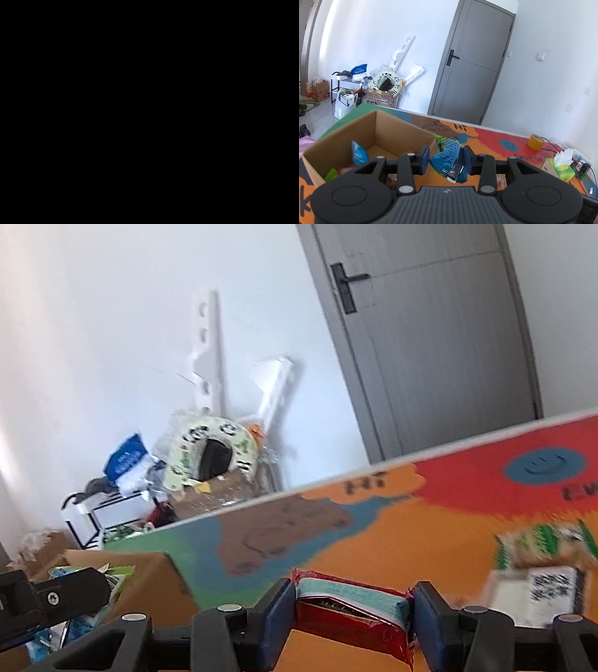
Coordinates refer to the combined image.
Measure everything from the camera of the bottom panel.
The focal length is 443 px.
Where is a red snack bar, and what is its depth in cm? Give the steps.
Location: (348, 617)
Endpoints: (347, 644), (361, 583)
Apparent size = √((361 − 347)² + (644 − 583)²) = 63 px
Physical size ≈ 1.9 cm
Distance = focal length × physical size ÷ apparent size = 443 × 1.9 ÷ 63 = 13.4 cm
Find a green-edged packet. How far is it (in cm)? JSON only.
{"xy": [542, 543], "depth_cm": 30.2}
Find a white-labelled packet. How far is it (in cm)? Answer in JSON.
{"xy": [546, 597], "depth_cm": 24.3}
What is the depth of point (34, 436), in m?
2.000
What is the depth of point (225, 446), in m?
1.742
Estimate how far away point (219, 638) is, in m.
0.081
